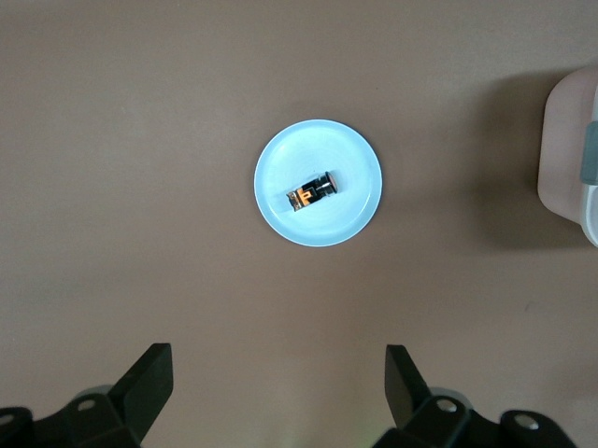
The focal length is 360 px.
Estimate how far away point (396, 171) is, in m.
0.54
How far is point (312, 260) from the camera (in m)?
0.58
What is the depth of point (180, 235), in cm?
57.6
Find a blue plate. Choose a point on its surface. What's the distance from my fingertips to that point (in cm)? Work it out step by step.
Where the fingertips would meet: pixel (279, 364), depth ≈ 16.4 cm
Blue plate: pixel (310, 148), depth ≈ 52.7 cm
Forward = object depth − fingertip depth = 52.7 − 16.4 = 36.3 cm
Right of the fingertips ≈ 2.3 cm
Down from the fingertips ≈ -17.7 cm
Straight-line distance = √(forward² + right² + down²) = √(36.3² + 2.3² + (-17.7)²) = 40.5 cm
